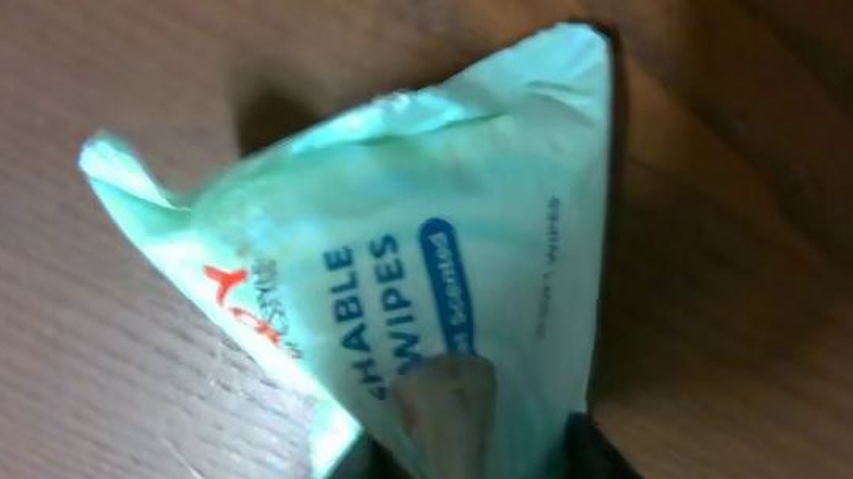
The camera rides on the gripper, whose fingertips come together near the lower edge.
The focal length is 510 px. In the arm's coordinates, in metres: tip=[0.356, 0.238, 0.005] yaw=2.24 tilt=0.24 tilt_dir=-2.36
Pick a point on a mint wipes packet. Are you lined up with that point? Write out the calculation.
Mint wipes packet: at (385, 246)
Going straight down, the gripper lands at: (462, 466)
Offset right in the image ≈ -0.011 m
Offset up in the image ≈ 0.043 m
Image right, in the arm's axes = (cos(yaw), sin(yaw)) = (cos(2.24), sin(2.24)) = (-0.620, 0.784)
Image up, in the arm's axes = (-sin(yaw), cos(yaw)) = (-0.784, -0.620)
Move = offset right * image right + offset up * image up = -0.011 * (-0.620, 0.784) + 0.043 * (-0.784, -0.620) = (-0.027, -0.035) m
New position = tip + move = (0.356, 0.238) + (-0.027, -0.035) = (0.329, 0.203) m
Length of the move = sqrt((-0.027)^2 + (-0.035)^2) = 0.044 m
Lined up (within 0.02 m)? 0.044 >= 0.02, so no
